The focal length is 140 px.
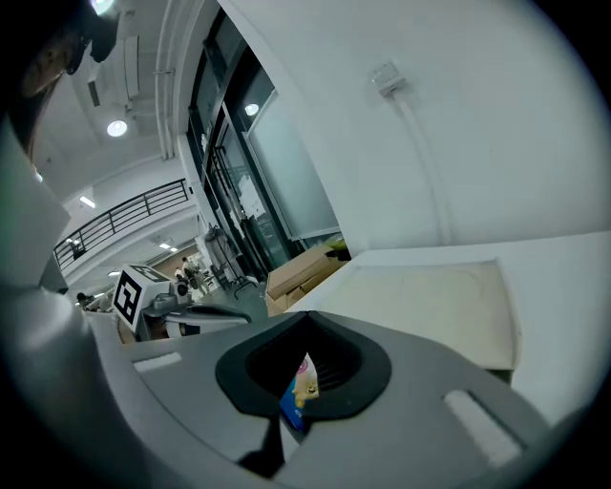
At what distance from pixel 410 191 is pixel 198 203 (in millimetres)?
4114

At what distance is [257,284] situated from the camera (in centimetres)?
269.8

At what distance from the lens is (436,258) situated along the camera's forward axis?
298 mm

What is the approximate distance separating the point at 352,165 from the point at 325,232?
27.83 inches

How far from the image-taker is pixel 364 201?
47.8 cm

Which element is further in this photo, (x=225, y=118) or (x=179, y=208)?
(x=179, y=208)

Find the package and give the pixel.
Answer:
(300, 390)

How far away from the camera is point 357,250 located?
576 mm

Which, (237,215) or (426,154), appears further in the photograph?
(237,215)

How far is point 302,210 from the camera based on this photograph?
1.205 m

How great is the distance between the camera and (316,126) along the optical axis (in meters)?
0.449

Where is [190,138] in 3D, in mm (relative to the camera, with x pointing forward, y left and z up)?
(2852, 3270, 2864)

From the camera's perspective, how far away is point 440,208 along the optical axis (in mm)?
320

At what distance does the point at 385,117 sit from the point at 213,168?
287.3 centimetres

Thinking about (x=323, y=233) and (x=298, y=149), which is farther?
(x=323, y=233)

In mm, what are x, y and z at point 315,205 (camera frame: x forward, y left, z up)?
(1078, -61, 271)

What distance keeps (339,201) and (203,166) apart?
122.61 inches

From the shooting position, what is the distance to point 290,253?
58.23 inches
